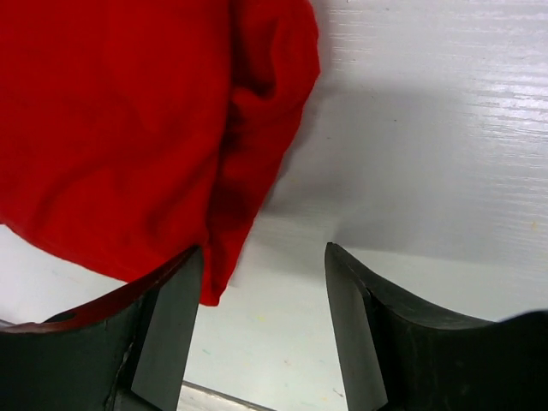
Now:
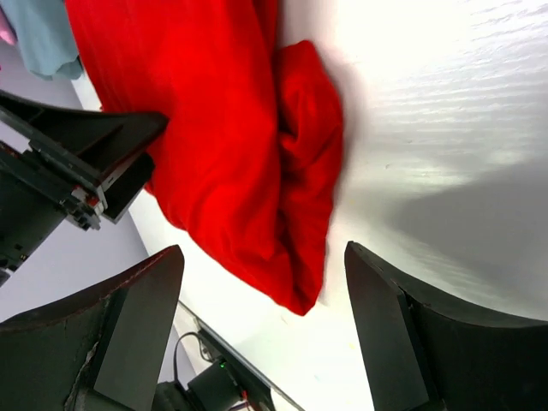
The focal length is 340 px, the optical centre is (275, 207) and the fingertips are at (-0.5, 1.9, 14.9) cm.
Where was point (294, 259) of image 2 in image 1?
[214, 246]
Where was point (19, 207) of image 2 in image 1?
out of view
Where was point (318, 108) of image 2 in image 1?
[305, 50]
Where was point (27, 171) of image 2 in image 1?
out of view
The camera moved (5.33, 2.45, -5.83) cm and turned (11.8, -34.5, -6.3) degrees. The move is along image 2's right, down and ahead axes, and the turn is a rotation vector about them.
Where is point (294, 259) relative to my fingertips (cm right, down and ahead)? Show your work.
Same point in image 1: (214, 246)
Lens distortion: small
With the camera's turn undone = (214, 246) rotated by (-11.8, 34.5, 6.3) degrees = (422, 332)
Parallax in x = 422 - 294 = 128 px
Pixels from centre = 422 - 275 = 147 px
Depth = (focal length * move right - pixels from centre * move ahead) / parallax = (340 * 5.33 - 147 * (-5.83)) / 128 = (1812.2 - (-857.01)) / 128 = 2669.21 / 128 = 20.9 cm
Right of the camera = (x - centre x) * depth / focal length = (294 - 275) * 20.9 / 340 = 1.2 cm
Down from the camera = (y - centre y) * depth / focal length = (259 - 207) * 20.9 / 340 = 3.2 cm
Offset = (right, down, depth) - fingertips = (1.2, 3.2, 20.9) - (-0.5, 1.9, 14.9) = (1.7, 1.3, 6.0) cm
Would closing now pinch that exact spot? no
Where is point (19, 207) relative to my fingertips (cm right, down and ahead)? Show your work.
Same point in image 1: out of view, so can't triangulate
Estimated depth ≈ 23.4 cm
Right of the camera ≈ -17.9 cm
Down from the camera ≈ 0.0 cm
Offset = (right, down, depth) - fingertips = (-17.9, 0.0, 23.4) - (-0.5, 1.9, 14.9) = (-17.4, -1.9, 8.5) cm
Would closing now pinch that exact spot? no
